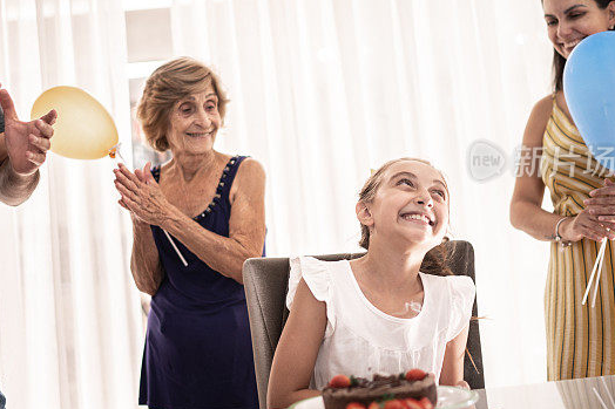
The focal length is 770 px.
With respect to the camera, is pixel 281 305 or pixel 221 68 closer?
pixel 281 305

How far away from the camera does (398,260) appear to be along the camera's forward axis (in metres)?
1.75

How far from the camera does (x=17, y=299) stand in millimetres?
3324

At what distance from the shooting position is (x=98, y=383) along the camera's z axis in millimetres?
3350

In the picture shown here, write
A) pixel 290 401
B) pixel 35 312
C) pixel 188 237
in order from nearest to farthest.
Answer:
pixel 290 401 < pixel 188 237 < pixel 35 312

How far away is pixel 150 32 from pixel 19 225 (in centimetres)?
109

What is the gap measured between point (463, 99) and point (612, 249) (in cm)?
155

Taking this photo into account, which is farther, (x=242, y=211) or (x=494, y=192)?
(x=494, y=192)

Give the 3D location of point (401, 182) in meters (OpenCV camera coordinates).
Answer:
(0.22, -0.05, 1.81)

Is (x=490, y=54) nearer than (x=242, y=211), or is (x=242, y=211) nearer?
(x=242, y=211)

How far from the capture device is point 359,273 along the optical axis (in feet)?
5.71

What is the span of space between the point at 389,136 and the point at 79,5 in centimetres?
153

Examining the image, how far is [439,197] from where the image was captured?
180 centimetres

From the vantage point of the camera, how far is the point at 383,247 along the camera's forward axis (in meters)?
1.77

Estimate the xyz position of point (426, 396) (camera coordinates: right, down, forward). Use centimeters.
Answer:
(16, 26, 106)

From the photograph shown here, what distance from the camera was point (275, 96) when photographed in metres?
3.45

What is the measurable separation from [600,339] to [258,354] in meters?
1.01

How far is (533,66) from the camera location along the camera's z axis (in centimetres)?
357

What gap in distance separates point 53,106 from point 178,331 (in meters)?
0.71

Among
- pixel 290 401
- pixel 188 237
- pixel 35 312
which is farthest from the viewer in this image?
pixel 35 312

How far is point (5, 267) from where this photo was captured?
10.9 ft

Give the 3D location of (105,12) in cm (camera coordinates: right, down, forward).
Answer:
(-91, -87, 337)

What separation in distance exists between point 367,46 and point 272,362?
7.31 feet
